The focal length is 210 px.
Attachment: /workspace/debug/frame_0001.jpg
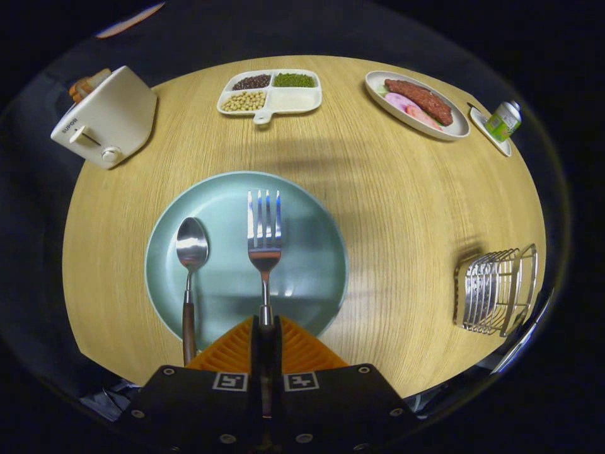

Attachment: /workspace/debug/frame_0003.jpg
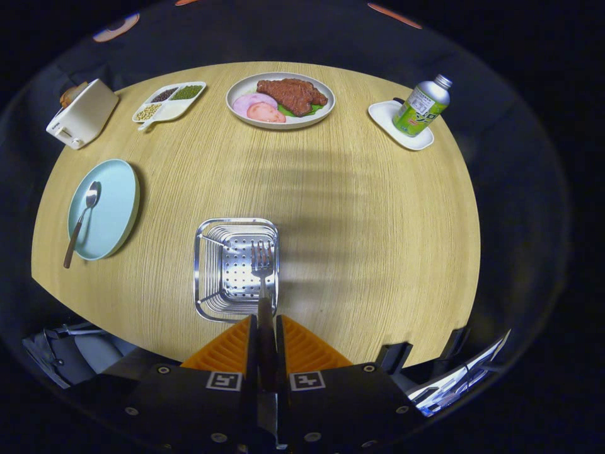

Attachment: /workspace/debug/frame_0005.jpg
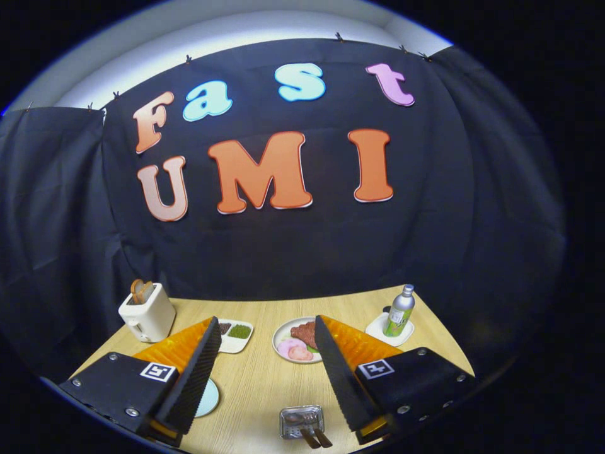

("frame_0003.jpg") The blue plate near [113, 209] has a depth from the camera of 241 mm.
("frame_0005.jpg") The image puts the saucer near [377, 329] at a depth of 523 mm.
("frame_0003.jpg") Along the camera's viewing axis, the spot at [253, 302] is 247 mm out.
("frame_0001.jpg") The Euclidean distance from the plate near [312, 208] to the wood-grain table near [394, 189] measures 108 mm.
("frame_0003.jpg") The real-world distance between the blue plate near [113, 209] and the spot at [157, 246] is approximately 126 mm.
